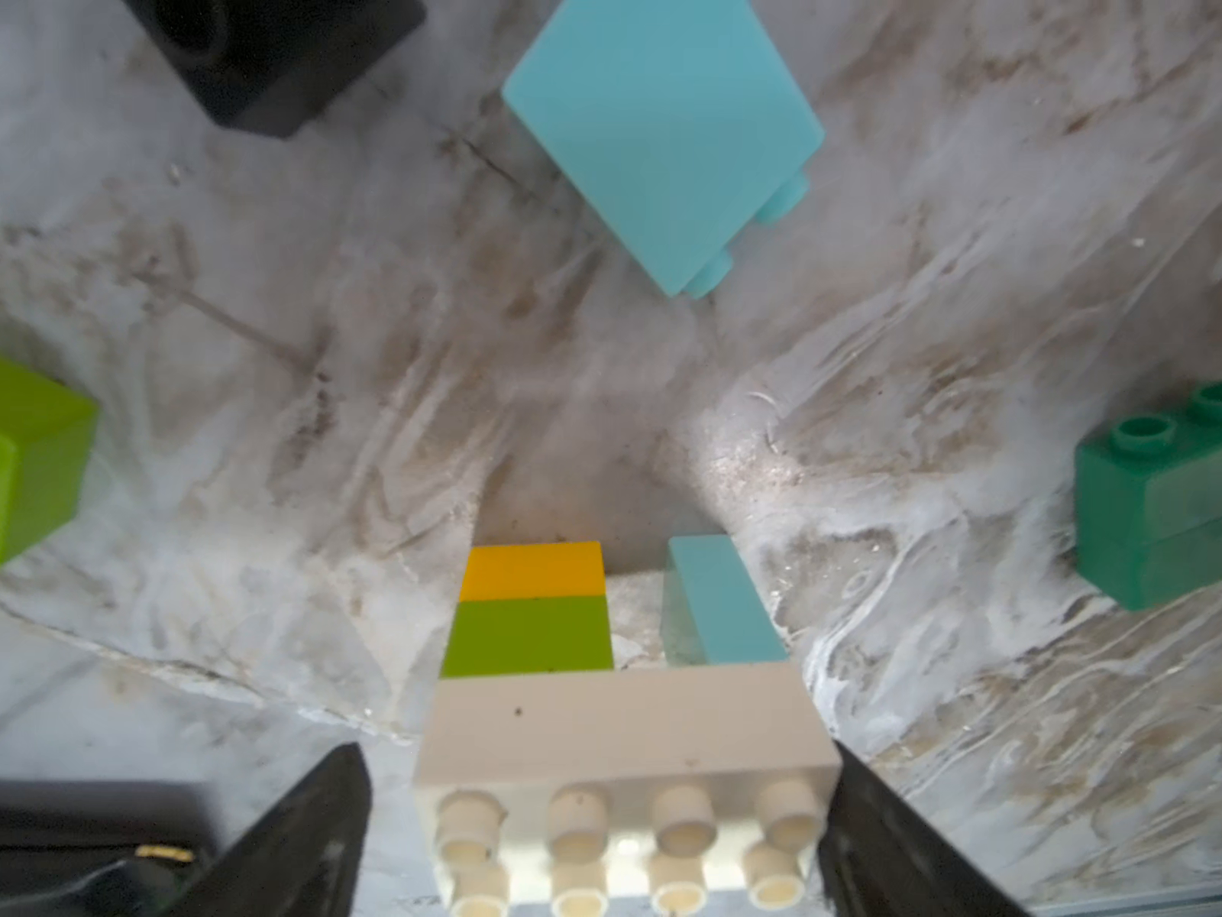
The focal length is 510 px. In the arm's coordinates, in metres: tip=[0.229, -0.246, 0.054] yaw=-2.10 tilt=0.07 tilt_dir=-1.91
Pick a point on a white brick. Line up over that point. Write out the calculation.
White brick: at (625, 730)
Where the gripper would land: (588, 767)
Offset right in the picture ~ 0.005 m
Offset up in the picture ~ 0.018 m
Picture right, in the arm's axes = (cos(yaw), sin(yaw)) = (cos(-2.10), sin(-2.10)) = (-0.505, -0.863)
Picture up, in the arm's axes = (-sin(yaw), cos(yaw)) = (0.863, -0.505)
Move = offset right * picture right + offset up * picture up = 0.005 * (-0.505, -0.863) + 0.018 * (0.863, -0.505) = (0.013, -0.013) m
Target = tip + move = (0.229, -0.246) + (0.013, -0.013) = (0.242, -0.259) m
Distance to move = sqrt(0.013**2 + (-0.013)**2) = 0.018 m
Lined up already (within 0.02 m)? 0.018 < 0.02, so yes
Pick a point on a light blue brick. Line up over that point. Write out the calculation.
Light blue brick: at (720, 604)
Where the gripper would land: (588, 767)
Offset right in the picture ~ 0.028 m
Offset up in the picture ~ 0.017 m
Picture right, in the arm's axes = (cos(yaw), sin(yaw)) = (cos(-2.10), sin(-2.10)) = (-0.505, -0.863)
Picture up, in the arm's axes = (-sin(yaw), cos(yaw)) = (0.863, -0.505)
Move = offset right * picture right + offset up * picture up = 0.028 * (-0.505, -0.863) + 0.017 * (0.863, -0.505) = (0.001, -0.033) m
Target = tip + move = (0.229, -0.246) + (0.001, -0.033) = (0.230, -0.279) m
Distance to move = sqrt(0.001**2 + (-0.033)**2) = 0.033 m
Lined up already (within 0.02 m)? 0.033 >= 0.02, so no
